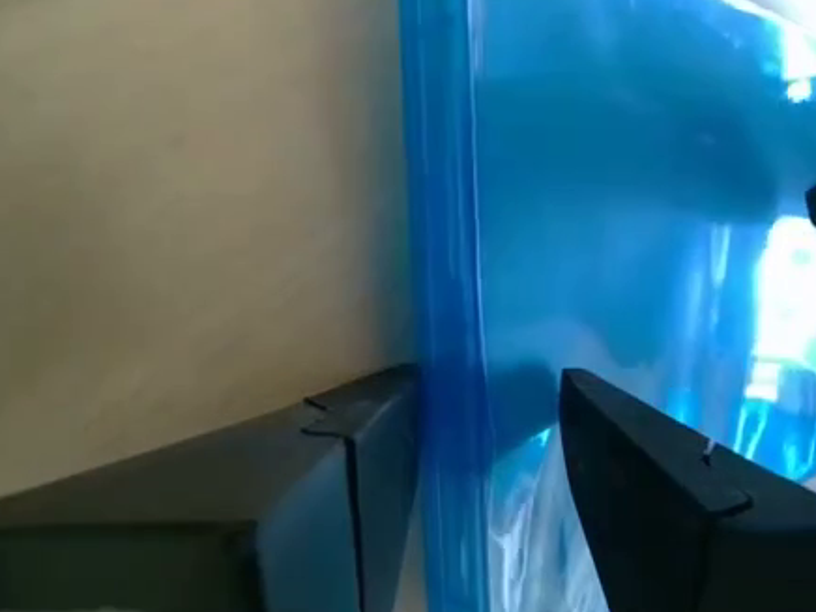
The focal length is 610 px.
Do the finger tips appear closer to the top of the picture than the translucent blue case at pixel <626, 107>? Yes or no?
No.
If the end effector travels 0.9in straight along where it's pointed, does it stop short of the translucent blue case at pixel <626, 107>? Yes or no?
Yes.
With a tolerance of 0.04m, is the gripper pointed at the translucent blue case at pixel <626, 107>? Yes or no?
No.
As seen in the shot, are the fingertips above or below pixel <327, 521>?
Above.
